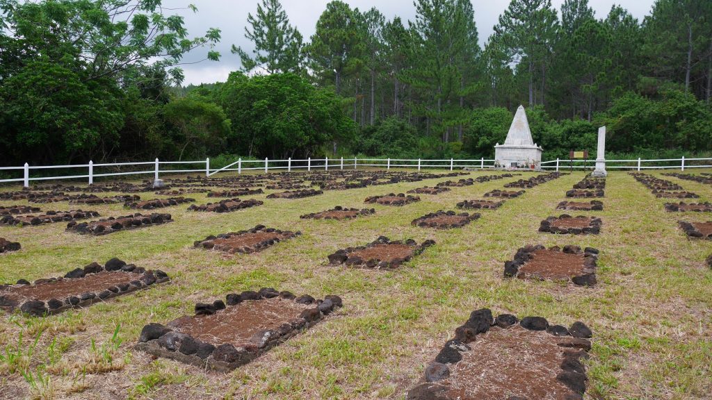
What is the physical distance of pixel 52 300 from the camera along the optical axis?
4.90m

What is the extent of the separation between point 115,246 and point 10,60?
802 inches

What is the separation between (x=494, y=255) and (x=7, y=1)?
89.9 ft

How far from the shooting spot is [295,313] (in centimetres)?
479

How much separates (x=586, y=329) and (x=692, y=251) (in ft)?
16.0

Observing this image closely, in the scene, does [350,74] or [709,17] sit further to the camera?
[350,74]

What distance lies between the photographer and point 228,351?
3.74 metres

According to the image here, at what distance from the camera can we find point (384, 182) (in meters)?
23.2

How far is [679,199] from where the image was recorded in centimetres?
1534

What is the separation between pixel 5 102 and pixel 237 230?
56.6 feet

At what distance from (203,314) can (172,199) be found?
11.1 metres

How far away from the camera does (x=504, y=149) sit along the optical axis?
130 feet

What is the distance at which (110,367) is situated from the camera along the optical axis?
3592 millimetres

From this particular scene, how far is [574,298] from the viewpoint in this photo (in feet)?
17.8

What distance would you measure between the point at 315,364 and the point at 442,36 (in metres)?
51.9

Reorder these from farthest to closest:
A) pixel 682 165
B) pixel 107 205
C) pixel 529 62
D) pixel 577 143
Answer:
pixel 529 62 > pixel 577 143 > pixel 682 165 > pixel 107 205

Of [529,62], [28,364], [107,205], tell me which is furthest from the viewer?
[529,62]

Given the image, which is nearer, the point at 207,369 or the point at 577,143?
the point at 207,369

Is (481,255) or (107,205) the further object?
(107,205)

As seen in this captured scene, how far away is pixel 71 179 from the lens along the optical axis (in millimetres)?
23453

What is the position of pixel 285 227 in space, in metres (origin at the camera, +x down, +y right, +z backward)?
(0.63, -1.61, -10.59)

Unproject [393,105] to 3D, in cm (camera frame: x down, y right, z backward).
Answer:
(-1430, 571, -6988)

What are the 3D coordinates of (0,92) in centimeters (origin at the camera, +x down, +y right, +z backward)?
(-475, -1561, -2036)
